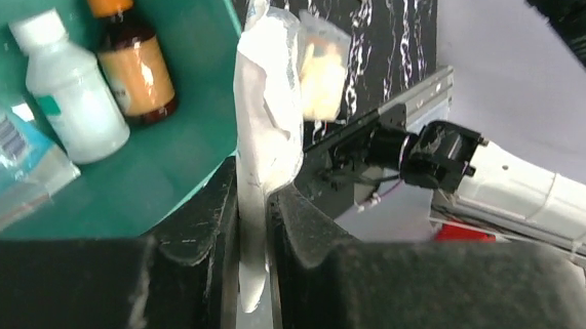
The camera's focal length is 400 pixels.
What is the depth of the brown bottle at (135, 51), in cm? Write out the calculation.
True size: about 4.2 cm
Edge pixels: (100, 64), (158, 44)
Size in the image = sqrt((158 - 100)^2 + (64 - 44)^2) = 61 px
Depth = focal length * true size / size in the image = 400 * 4.2 / 61 = 27.5 cm
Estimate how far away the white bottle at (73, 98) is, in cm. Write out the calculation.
True size: about 9.8 cm
Edge pixels: (35, 17), (101, 158)
Size in the image = sqrt((101 - 35)^2 + (158 - 17)^2) = 156 px
Depth = focal length * true size / size in the image = 400 * 9.8 / 156 = 25.1 cm
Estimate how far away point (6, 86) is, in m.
0.26
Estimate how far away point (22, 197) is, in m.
0.26
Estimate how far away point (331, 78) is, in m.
0.48
